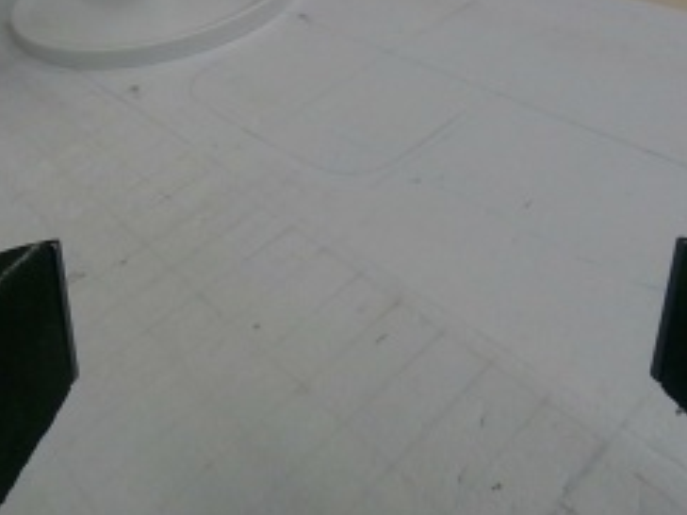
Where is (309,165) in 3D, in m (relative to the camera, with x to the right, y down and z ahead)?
(-0.016, -0.042, 0.282)

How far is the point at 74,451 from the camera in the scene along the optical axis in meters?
0.191

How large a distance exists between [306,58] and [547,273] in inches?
7.71

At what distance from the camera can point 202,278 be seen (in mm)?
238

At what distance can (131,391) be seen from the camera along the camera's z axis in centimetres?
20.5

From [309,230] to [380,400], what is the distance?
83 millimetres

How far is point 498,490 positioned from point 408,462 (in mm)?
26

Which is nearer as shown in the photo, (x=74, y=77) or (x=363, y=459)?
(x=363, y=459)

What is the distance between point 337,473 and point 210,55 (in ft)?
0.893

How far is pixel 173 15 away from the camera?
38.2 cm

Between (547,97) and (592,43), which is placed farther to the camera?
(592,43)

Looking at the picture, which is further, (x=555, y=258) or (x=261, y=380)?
(x=555, y=258)

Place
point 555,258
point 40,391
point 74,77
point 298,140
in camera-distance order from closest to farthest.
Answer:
point 40,391 → point 555,258 → point 298,140 → point 74,77

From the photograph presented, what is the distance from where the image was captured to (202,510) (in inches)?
6.95

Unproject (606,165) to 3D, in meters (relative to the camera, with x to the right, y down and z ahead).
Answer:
(0.111, -0.039, 0.268)

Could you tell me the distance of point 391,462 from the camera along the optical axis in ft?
0.601

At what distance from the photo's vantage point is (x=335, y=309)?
22.3cm

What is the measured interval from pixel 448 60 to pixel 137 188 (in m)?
0.179

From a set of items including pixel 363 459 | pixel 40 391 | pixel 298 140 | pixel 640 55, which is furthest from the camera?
pixel 640 55

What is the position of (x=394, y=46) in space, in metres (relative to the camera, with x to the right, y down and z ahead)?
(0.029, -0.121, 0.352)

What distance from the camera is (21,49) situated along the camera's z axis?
0.392m

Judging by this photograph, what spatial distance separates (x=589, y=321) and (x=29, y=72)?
0.349 meters

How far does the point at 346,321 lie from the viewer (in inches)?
8.64
